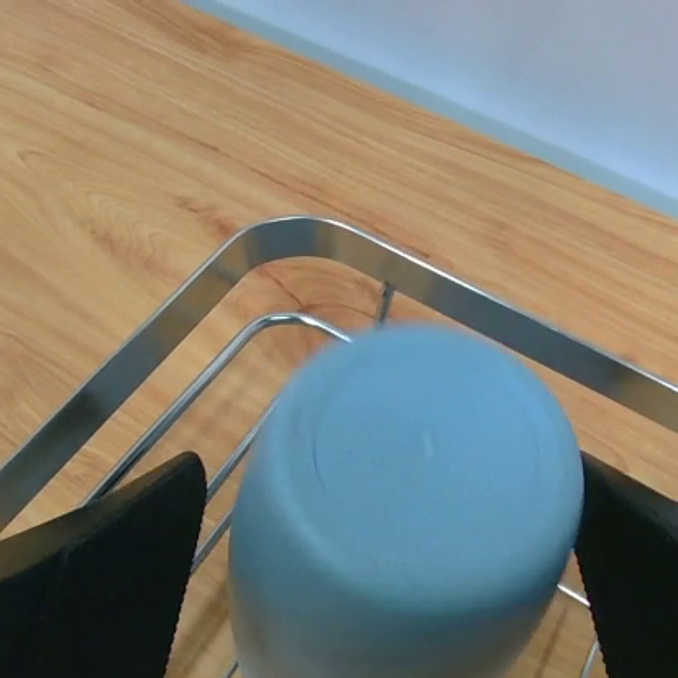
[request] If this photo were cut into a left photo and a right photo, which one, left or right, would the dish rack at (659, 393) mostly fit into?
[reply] Right.
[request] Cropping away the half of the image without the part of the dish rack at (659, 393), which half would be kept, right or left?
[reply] Right.
